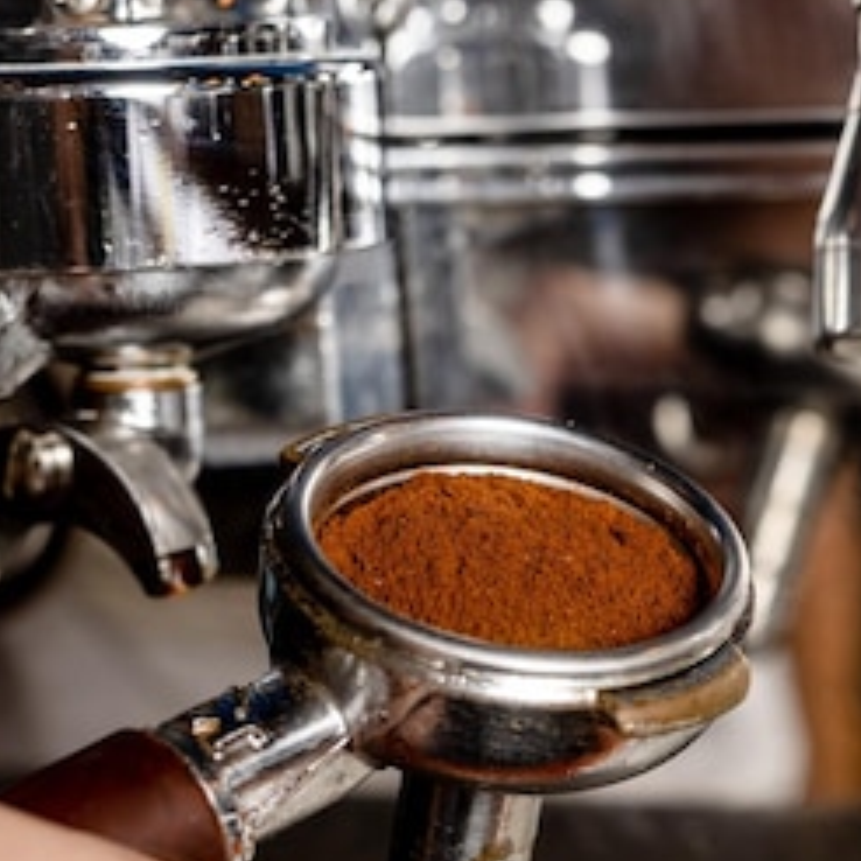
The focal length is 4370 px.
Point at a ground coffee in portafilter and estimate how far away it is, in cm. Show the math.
Location: (512, 558)
Endpoints: (316, 530), (705, 593)
Apparent size = √((705 − 316)² + (593 − 530)²) = 394 px
Physical size ≈ 5.8 cm
Distance = focal length × physical size / apparent size = 4370 × 5.8 / 394 = 64.3 cm
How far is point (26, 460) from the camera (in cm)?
72.8
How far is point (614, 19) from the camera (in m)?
0.824
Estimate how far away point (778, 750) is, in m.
0.871
